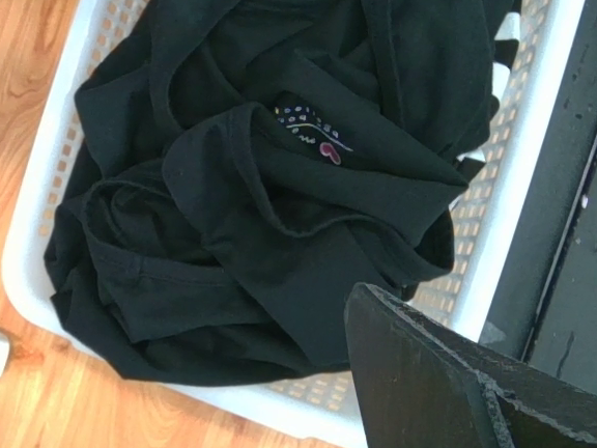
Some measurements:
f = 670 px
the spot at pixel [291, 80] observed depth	0.312 m
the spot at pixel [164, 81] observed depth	0.330 m
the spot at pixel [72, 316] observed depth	0.358 m
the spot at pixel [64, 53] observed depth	0.390 m
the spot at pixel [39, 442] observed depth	0.478 m
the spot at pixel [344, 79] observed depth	0.325 m
